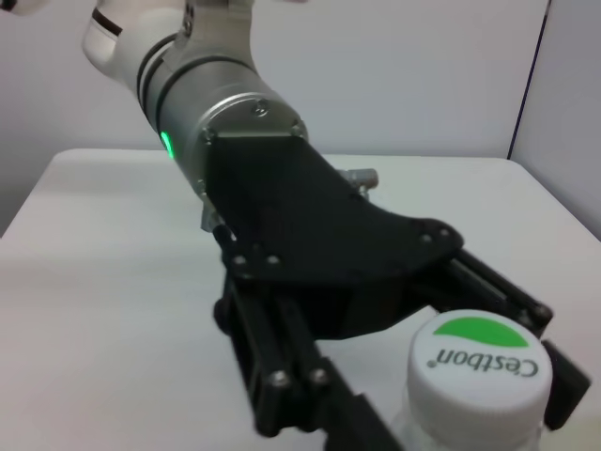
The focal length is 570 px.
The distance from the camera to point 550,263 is 565 millimeters.
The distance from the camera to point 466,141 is 792 millimeters.
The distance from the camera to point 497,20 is 707 millimeters.
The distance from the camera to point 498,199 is 678 millimeters.
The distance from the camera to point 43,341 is 418 millimeters.
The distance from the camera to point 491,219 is 635 millimeters.
